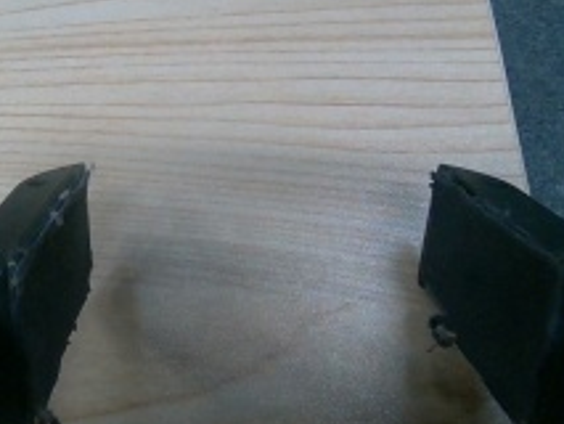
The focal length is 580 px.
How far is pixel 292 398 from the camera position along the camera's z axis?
4.03 inches

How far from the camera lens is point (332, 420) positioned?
0.332 feet

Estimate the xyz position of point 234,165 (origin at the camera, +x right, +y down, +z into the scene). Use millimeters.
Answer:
(-11, -10, 124)

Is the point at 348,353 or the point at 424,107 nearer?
the point at 348,353

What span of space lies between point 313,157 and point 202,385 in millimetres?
52

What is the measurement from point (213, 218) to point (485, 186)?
0.05 metres

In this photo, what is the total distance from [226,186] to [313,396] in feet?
0.15

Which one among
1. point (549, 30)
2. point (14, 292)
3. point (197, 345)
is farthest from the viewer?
point (549, 30)

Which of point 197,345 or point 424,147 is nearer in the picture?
point 197,345

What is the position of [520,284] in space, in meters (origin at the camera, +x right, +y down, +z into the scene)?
(0.028, 0.009, 0.073)

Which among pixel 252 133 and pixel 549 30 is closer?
pixel 252 133

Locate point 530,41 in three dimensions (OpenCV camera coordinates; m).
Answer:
(0.394, -0.275, 0.971)

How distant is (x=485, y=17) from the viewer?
0.14 m

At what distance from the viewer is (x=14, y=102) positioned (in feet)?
0.43

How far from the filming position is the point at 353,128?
12.8 cm

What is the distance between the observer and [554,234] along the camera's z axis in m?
0.07

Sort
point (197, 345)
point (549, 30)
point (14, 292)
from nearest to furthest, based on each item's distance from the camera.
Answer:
point (14, 292) < point (197, 345) < point (549, 30)

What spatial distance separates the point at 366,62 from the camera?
5.40 inches

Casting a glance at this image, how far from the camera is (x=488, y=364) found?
3.16 inches

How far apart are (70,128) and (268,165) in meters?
0.05

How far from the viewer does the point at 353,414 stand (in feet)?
0.33

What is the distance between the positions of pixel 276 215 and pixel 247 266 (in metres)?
0.01

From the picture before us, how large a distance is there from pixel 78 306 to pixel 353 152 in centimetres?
6.5
